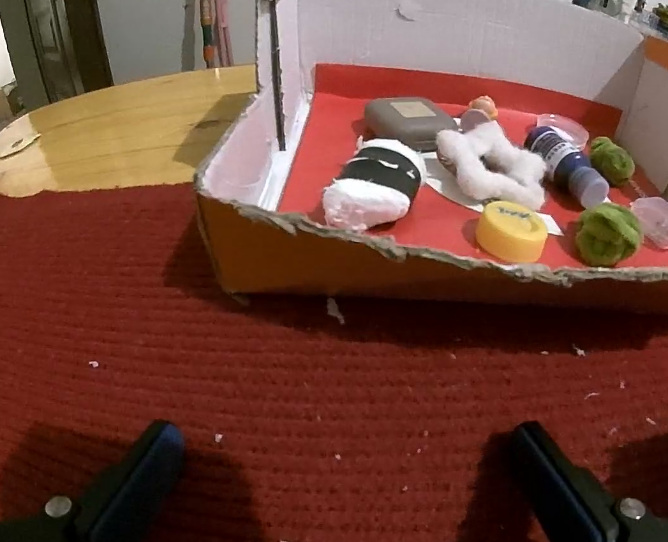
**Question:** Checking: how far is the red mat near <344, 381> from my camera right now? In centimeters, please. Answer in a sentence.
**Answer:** Relative to the camera, the red mat near <344, 381> sits at a depth of 11.9 cm.

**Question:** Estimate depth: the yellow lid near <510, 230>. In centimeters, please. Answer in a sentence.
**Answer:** Looking through the camera, the yellow lid near <510, 230> is about 13.8 cm away.

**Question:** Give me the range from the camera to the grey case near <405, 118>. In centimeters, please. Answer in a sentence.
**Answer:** The grey case near <405, 118> appears at a camera distance of 20.8 cm.

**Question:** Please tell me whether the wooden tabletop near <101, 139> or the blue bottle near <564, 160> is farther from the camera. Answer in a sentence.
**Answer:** Of the wooden tabletop near <101, 139> and the blue bottle near <564, 160>, the one sitting further away is the wooden tabletop.

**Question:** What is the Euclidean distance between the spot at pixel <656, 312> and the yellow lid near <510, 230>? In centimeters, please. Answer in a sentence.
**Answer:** Measured in 3D, the distance from the spot at pixel <656, 312> to the yellow lid near <510, 230> is 8.1 cm.

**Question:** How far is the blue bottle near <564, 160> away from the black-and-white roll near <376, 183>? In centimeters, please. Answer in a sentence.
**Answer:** The 3D distance between the blue bottle near <564, 160> and the black-and-white roll near <376, 183> comes to 11.8 cm.

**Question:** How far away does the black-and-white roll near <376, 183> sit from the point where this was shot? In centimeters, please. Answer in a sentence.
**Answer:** From the viewpoint of this photo, the black-and-white roll near <376, 183> is 14.6 cm away.

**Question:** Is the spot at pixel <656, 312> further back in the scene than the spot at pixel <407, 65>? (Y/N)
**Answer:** N

